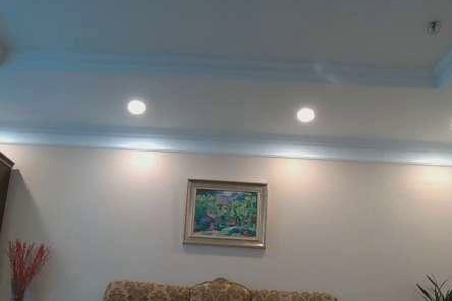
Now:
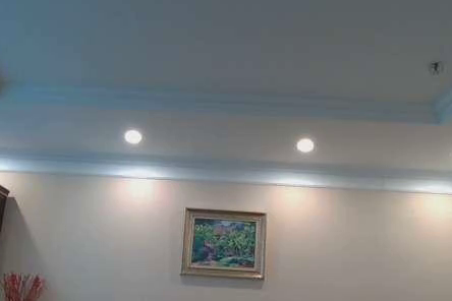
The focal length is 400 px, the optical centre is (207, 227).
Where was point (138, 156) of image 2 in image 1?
[142, 127]
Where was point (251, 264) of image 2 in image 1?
[253, 234]
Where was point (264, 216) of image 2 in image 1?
[265, 186]
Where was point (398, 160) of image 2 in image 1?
[397, 130]
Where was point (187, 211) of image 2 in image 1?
[190, 181]
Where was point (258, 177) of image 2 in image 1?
[259, 148]
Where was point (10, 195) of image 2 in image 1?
[15, 167]
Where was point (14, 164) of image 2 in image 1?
[19, 136]
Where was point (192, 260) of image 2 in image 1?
[194, 230]
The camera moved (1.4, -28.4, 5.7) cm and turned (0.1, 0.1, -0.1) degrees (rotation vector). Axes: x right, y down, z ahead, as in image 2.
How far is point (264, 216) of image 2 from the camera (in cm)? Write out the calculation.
In image 1: (265, 186)
Lens distortion: small
Without the rotation = (265, 186) rotated by (-0.1, -0.1, 0.1) degrees = (264, 187)
Disparity in y = 187 − 216 = -29 px
Pixels from centre = 187 − 227 = -40 px
Depth = (focal length × move down − pixels from centre × move ahead) / disparity = (400 × (-28.4) − (-40) × 5.7) / (-29) = (-11360 − (-228)) / (-29) = -11132 / (-29) = 383.9 cm
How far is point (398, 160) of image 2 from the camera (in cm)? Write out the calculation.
In image 1: (397, 130)
Lens distortion: small
Without the rotation = (397, 130) rotated by (-0.1, -0.1, 0.1) degrees = (396, 131)
Disparity in y = 131 − 160 = -29 px
Pixels from centre = 131 − 227 = -96 px
Depth = (focal length × move down − pixels from centre × move ahead) / disparity = (400 × (-28.4) − (-96) × 5.7) / (-29) = (-11360 − (-547.2)) / (-29) = -10812.8 / (-29) = 372.9 cm
